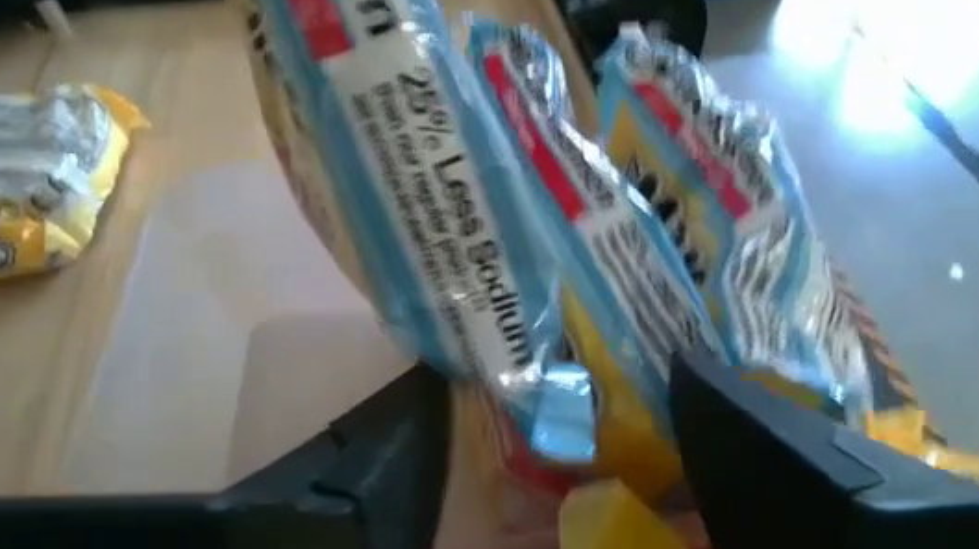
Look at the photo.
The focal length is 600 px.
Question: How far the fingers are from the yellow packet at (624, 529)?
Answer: 2.8cm.

